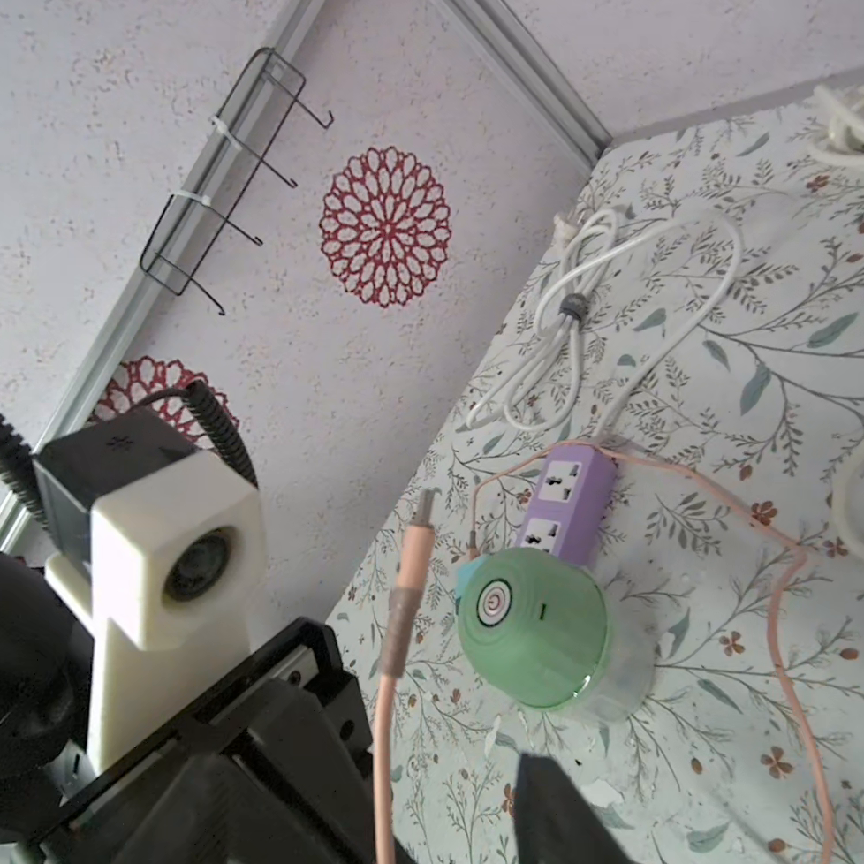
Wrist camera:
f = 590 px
* **the mint green grinder measured width:** 8.3 centimeters
* **estimated 3D distance, the mint green grinder at (546, 645) to the purple power strip at (575, 482):** 16.9 centimeters
* **approx. length of the mint green grinder:** 12.9 centimeters
